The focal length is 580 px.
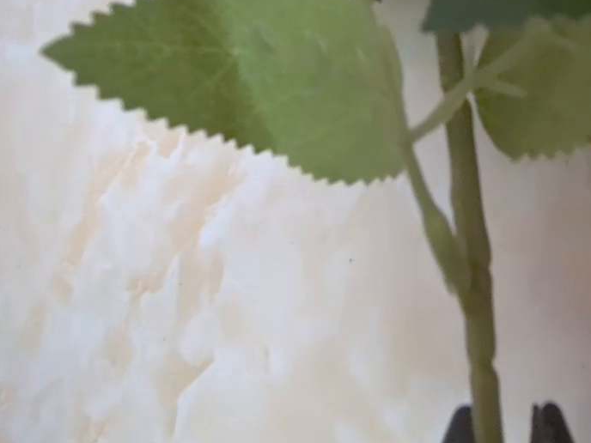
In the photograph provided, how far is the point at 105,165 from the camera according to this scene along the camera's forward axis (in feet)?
0.667

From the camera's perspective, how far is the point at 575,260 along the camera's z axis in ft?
0.343

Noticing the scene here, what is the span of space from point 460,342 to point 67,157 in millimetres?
143

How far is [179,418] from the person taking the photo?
0.186m

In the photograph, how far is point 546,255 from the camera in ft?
0.357

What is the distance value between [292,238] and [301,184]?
0.042 ft

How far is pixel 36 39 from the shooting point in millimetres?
225

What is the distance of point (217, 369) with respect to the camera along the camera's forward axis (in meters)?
0.175

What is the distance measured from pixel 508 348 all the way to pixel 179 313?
0.097 m

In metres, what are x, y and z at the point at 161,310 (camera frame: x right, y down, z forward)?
(-0.033, 0.021, 0.189)

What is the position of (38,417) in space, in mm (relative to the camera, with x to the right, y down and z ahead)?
(-72, 54, 231)

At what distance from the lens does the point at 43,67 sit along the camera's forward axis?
0.730 ft

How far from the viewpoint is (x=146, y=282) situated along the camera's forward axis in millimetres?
193

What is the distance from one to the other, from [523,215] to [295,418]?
7.6 centimetres

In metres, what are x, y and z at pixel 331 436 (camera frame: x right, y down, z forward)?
(0.011, 0.046, 0.151)

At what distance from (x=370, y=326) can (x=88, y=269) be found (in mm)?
104

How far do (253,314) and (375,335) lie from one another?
3.7 cm

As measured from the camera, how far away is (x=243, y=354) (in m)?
0.168
